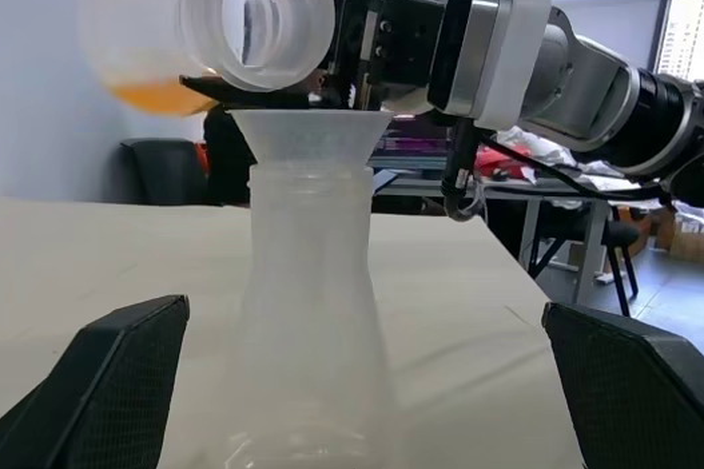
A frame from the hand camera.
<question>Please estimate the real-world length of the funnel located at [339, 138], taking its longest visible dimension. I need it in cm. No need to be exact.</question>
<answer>4</answer>
